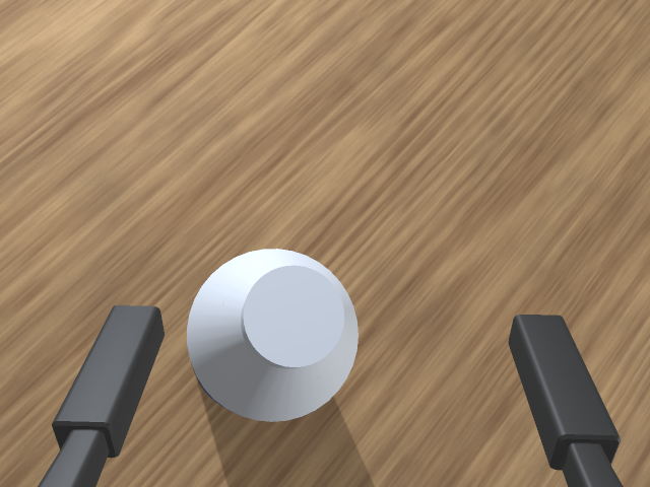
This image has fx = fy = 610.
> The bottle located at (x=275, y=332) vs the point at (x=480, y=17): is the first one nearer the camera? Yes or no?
Yes
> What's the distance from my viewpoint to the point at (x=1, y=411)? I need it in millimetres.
Approximately 307mm.
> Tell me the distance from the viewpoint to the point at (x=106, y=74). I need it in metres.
0.360m.
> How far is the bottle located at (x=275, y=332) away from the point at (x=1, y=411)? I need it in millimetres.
About 208mm.
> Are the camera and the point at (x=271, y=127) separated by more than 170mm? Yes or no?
Yes
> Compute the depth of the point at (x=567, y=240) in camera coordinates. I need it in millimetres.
Roughly 393mm.
